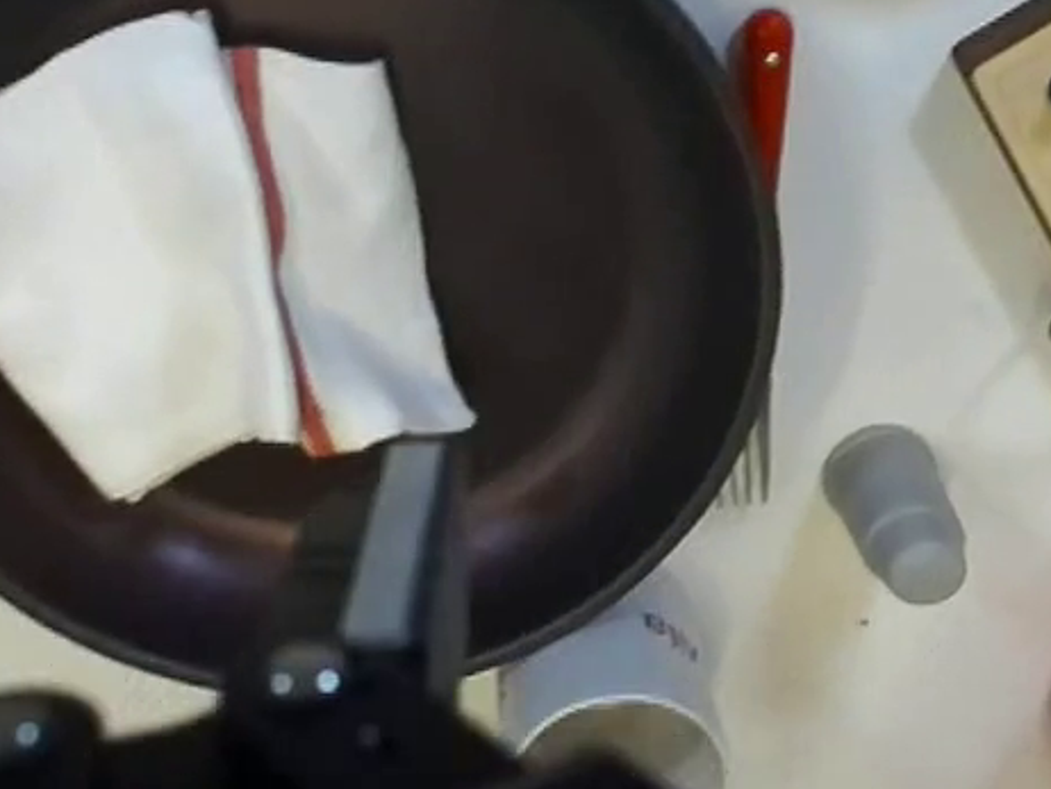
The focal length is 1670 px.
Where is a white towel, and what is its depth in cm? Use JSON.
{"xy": [149, 212], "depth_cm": 55.2}
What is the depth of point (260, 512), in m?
0.62
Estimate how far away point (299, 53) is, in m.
0.56
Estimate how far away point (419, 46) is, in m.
0.57
